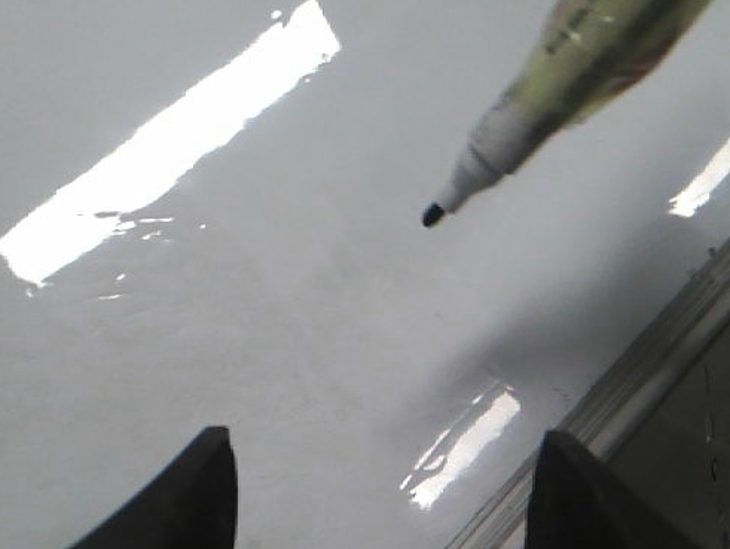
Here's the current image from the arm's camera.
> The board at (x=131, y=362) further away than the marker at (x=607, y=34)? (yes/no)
Yes
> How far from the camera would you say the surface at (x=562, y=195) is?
0.273 m
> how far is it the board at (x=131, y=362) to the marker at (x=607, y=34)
0.163 m
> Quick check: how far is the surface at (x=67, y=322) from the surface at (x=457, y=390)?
0.125 m
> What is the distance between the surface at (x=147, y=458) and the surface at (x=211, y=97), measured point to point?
0.122 m
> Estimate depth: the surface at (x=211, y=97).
0.257 m
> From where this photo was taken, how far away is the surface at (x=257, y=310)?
0.240 m
